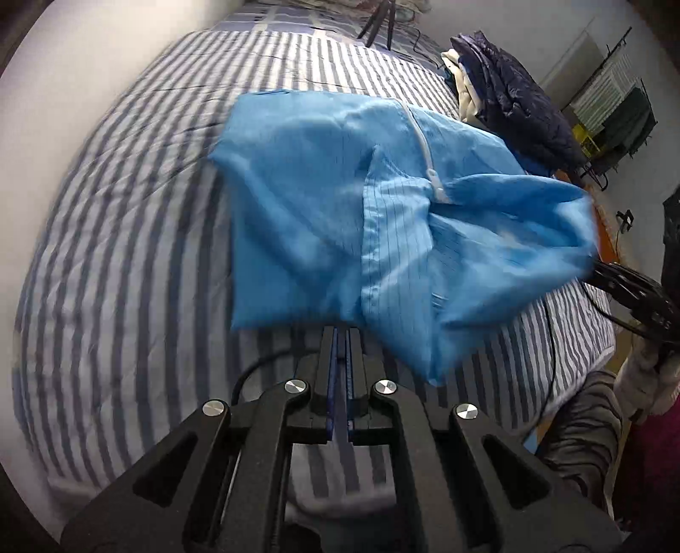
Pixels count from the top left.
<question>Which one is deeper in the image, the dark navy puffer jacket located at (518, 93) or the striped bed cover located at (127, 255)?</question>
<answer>The farther one is the dark navy puffer jacket.</answer>
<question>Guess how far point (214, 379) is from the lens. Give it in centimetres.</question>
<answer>Estimated at 14.5 centimetres.</answer>
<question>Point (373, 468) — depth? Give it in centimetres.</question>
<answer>14.7 centimetres, roughly.</answer>
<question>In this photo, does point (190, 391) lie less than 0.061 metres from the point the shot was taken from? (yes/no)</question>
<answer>no</answer>
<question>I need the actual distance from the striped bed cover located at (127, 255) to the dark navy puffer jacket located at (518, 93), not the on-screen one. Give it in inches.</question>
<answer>I get 23.9 inches.</answer>
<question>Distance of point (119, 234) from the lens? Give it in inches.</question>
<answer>Roughly 6.1 inches.</answer>
